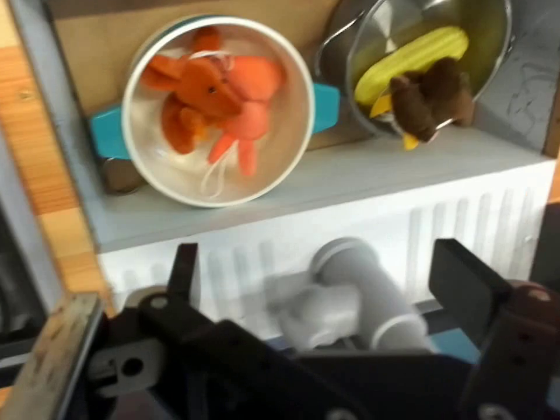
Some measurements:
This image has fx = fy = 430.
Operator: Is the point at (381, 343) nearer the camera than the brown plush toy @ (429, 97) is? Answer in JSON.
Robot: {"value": true}
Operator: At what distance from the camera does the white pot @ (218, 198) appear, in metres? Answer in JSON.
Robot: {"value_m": 0.297}
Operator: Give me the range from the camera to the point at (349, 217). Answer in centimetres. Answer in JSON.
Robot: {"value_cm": 29.7}
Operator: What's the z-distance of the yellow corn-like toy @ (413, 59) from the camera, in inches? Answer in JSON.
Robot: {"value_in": 13.1}
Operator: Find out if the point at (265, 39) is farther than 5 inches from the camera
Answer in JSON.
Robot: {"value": true}
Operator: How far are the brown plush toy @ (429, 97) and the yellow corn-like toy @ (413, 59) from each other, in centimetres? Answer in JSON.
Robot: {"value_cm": 3.9}
